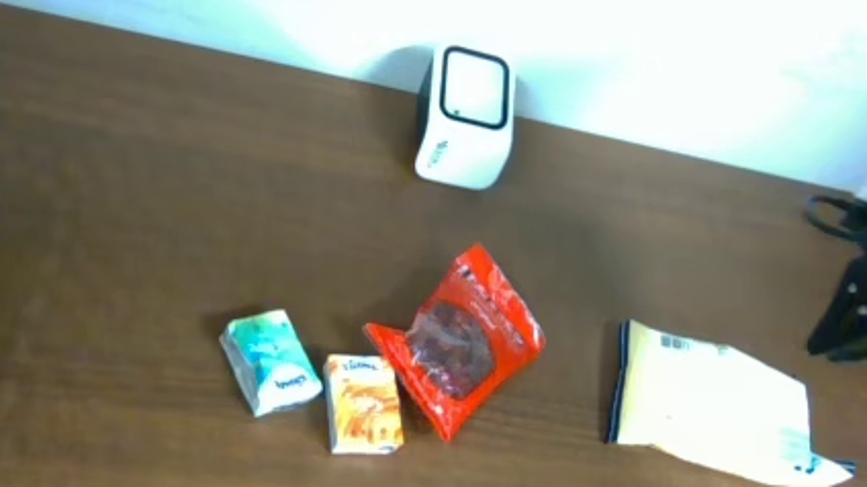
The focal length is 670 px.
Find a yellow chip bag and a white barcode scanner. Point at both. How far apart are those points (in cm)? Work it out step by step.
Yellow chip bag: at (360, 375), depth ≈ 51.1 cm
White barcode scanner: at (465, 93), depth ≈ 65.7 cm
Offset across the image ≈ 29.1 cm
Depth offset = 65.7 - 51.1 = 14.6 cm
Distance = sqrt(offset across the image^2 + depth offset^2) = sqrt(29.1^2 + 14.6^2) = 32.6 cm
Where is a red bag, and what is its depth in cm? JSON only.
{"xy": [475, 336], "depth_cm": 55.7}
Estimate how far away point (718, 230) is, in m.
0.776
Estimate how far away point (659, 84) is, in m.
0.754
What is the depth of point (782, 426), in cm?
59.7
